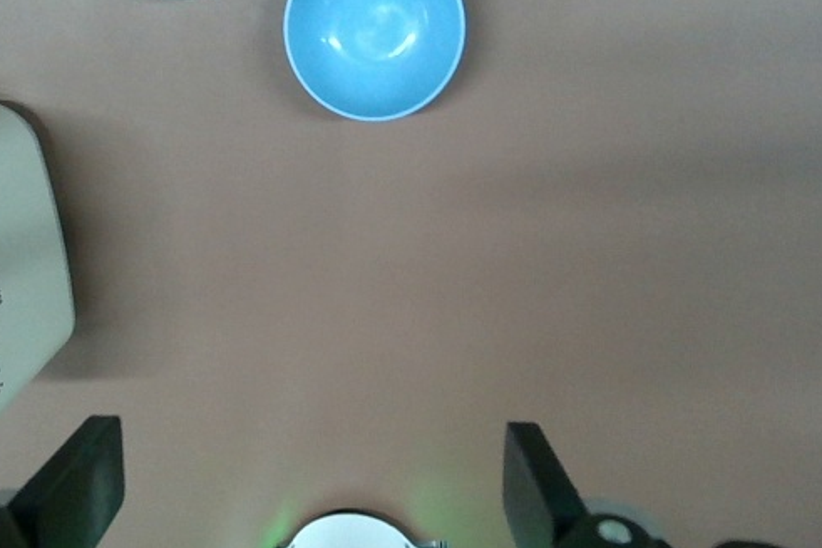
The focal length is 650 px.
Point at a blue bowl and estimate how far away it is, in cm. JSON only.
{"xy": [374, 20], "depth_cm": 51.5}
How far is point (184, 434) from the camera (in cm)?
68.5
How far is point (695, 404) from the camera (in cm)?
62.6
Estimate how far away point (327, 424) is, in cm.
66.7
